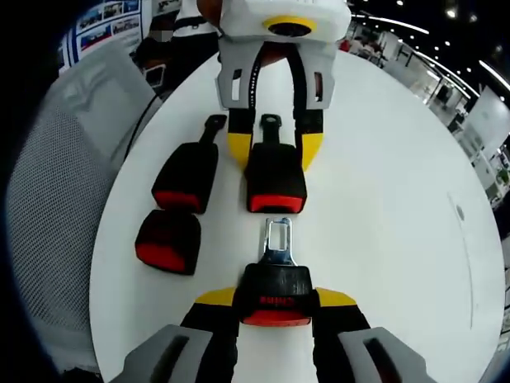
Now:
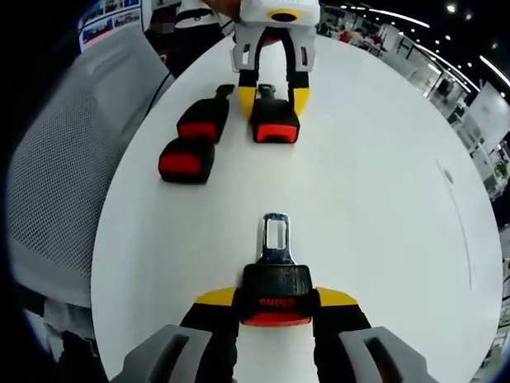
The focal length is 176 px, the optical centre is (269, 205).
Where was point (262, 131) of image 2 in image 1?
[257, 202]
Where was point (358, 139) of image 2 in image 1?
[375, 192]
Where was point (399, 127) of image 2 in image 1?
[414, 162]
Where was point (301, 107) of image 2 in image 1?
[310, 160]
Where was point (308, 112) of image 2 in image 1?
[318, 160]
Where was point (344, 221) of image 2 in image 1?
hidden
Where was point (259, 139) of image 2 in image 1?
[254, 209]
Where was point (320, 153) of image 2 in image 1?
[333, 222]
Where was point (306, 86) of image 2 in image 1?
[319, 130]
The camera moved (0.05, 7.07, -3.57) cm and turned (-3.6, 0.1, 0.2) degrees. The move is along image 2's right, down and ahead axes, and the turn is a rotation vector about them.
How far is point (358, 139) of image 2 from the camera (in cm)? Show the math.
Same point in image 1: (375, 192)
Lens distortion: too large to triangulate
Depth by eye ≈ 23.3 cm
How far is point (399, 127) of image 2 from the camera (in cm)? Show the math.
Same point in image 1: (414, 162)
Lens distortion: too large to triangulate
Depth by eye ≈ 28.6 cm
